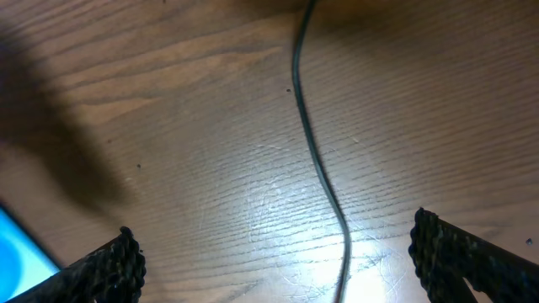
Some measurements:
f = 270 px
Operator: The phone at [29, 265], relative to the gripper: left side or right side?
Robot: left
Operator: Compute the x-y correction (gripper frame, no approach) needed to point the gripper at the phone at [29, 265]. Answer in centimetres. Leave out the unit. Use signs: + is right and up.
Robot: -24, -14
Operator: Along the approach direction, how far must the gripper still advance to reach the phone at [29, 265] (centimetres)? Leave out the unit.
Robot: 12
